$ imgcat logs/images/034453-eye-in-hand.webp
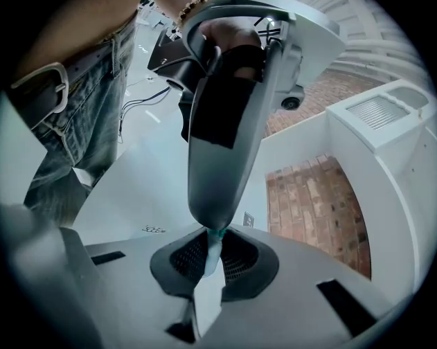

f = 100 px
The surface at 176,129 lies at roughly 331 mm from the camera.
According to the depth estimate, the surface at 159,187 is 243 mm from the camera.
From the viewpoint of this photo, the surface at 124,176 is 184 mm away.
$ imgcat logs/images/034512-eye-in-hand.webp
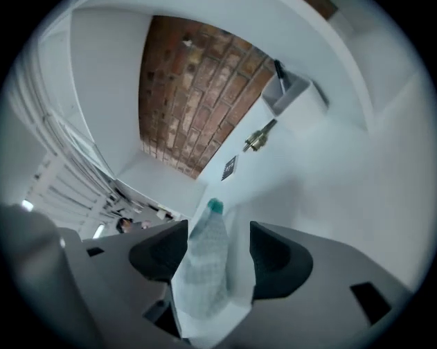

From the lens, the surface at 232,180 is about 357 mm away.
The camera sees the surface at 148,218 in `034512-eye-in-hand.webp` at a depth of 2037 mm.
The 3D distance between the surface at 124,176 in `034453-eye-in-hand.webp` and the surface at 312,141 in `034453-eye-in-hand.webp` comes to 733 mm.
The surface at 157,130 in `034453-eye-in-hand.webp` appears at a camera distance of 276 mm.
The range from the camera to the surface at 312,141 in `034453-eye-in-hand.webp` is 401 mm.
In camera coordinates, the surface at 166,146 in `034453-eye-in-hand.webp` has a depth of 287 mm.
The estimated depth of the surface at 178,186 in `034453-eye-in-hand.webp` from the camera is 281 mm.
